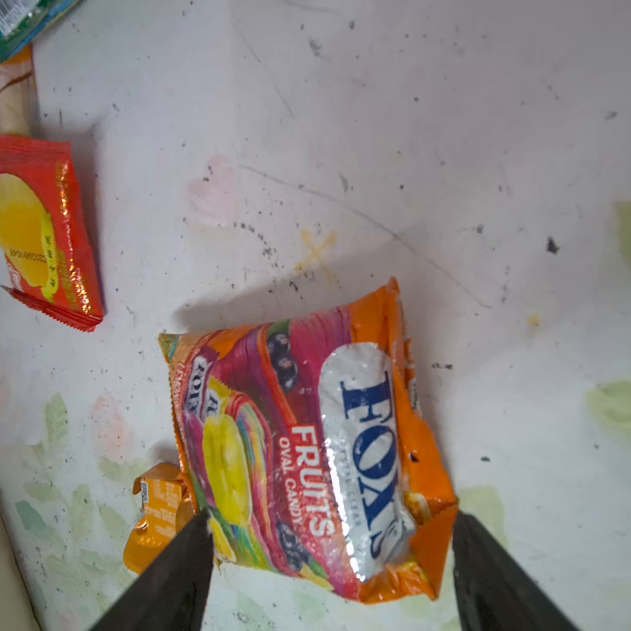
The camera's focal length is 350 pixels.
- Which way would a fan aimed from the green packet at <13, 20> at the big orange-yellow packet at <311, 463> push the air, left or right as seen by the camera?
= right
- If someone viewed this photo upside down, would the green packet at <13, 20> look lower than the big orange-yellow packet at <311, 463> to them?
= yes
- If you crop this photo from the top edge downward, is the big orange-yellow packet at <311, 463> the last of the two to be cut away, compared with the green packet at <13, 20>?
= yes
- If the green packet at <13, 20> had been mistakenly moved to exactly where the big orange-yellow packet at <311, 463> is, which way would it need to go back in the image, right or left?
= left
